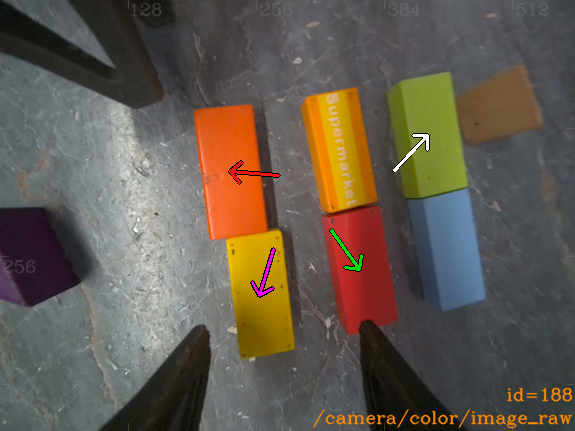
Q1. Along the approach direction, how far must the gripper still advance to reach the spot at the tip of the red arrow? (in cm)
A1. 5.1

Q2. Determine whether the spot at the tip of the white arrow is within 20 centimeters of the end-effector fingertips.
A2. Yes

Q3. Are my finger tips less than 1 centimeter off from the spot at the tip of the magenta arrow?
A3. No

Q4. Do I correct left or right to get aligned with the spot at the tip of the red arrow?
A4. left

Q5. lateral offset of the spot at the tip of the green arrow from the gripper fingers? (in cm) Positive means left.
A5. -4.0

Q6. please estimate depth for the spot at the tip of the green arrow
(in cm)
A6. 12.8

